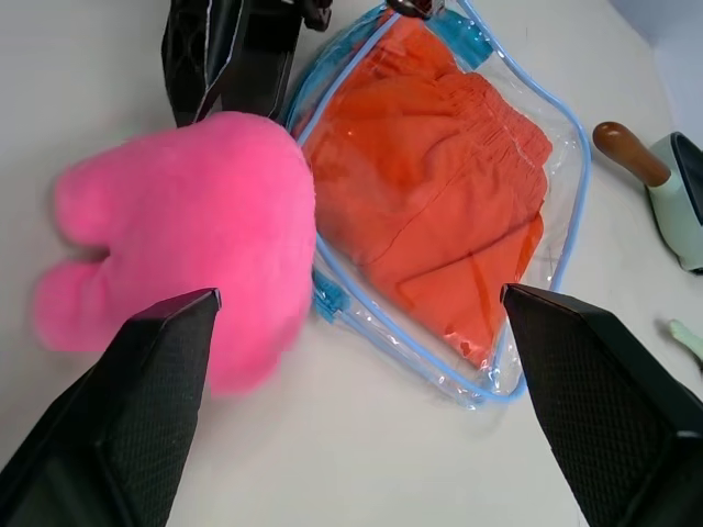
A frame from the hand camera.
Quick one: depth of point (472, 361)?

252 millimetres

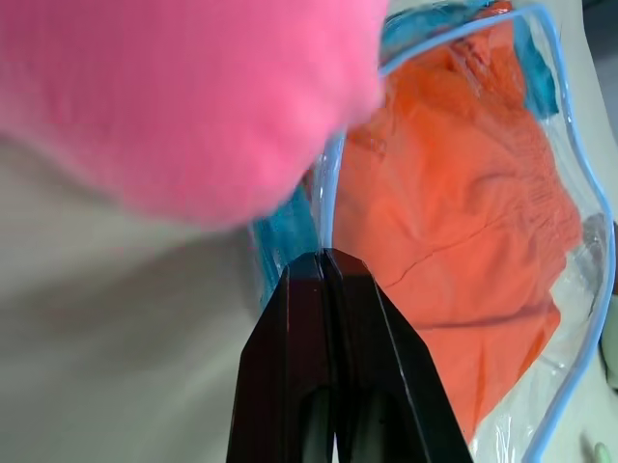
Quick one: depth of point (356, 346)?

62 millimetres

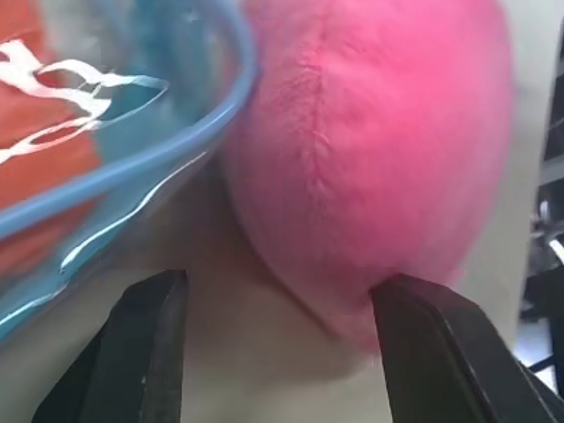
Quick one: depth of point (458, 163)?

98 millimetres

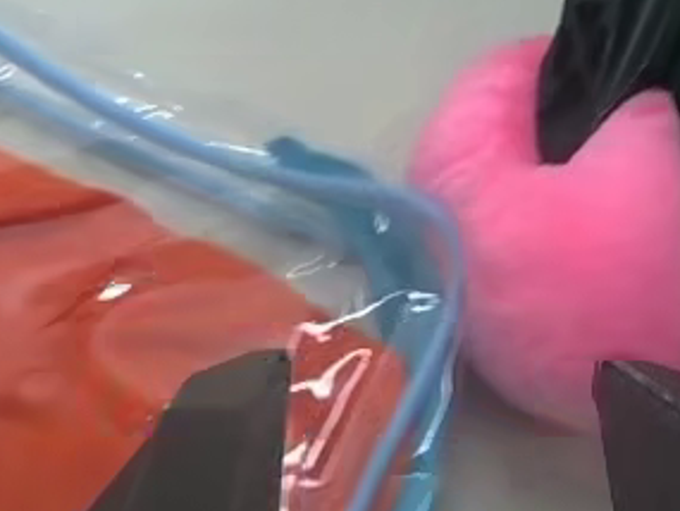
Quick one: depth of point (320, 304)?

202 millimetres

